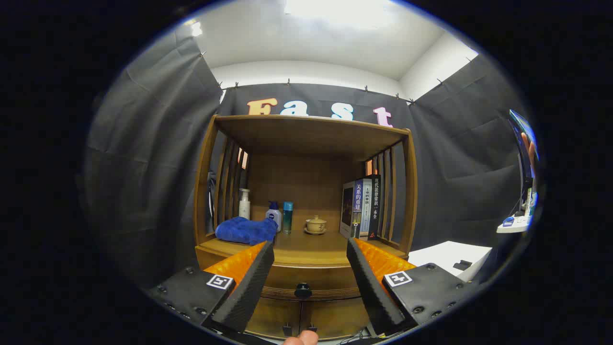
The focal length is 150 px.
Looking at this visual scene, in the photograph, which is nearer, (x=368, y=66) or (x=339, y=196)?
(x=339, y=196)

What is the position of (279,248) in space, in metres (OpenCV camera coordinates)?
(-0.091, 0.250, 0.393)

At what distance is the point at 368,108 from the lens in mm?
1196

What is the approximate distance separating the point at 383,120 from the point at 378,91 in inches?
26.95

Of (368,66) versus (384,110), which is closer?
(384,110)

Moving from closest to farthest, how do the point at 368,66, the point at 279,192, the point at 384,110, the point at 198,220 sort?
the point at 198,220
the point at 279,192
the point at 384,110
the point at 368,66

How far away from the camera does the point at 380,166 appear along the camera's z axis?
0.538 meters

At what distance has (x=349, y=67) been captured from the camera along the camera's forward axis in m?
1.558

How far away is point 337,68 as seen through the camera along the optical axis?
152.7 cm

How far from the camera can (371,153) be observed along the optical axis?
1.888 ft

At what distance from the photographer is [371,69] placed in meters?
1.585

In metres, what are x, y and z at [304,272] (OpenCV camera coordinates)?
(-0.014, 0.255, 0.279)

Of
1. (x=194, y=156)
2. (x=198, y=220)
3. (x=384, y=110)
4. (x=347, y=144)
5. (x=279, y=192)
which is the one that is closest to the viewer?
(x=198, y=220)

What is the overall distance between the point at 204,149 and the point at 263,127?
0.181 metres

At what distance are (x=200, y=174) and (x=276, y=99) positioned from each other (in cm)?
108.3

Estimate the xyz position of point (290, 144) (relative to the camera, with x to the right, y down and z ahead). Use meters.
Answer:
(-0.071, -0.120, 0.539)

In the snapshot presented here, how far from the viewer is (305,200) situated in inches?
26.07

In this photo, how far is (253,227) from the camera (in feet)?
1.329

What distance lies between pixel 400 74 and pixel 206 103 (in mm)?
2549

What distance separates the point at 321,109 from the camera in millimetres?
1137

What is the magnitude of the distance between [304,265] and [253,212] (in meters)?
0.425

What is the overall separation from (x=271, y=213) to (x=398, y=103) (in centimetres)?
163.9

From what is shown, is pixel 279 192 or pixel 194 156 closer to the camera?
pixel 279 192
